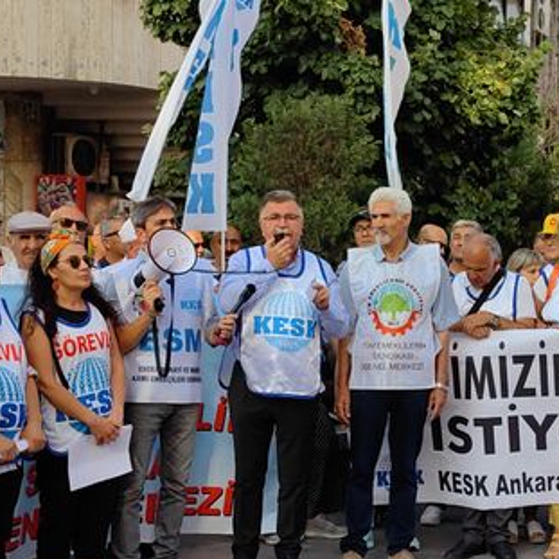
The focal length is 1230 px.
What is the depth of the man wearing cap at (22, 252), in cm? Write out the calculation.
Opposite edges: (30, 210), (21, 285)
True size ≈ 38.2 cm
Size in pixels = sqrt((30 - 21)^2 + (285 - 210)^2) = 76 px
Distance = focal length * true size / size in pixels = 1230 * 38.2 / 76 = 618.2 cm
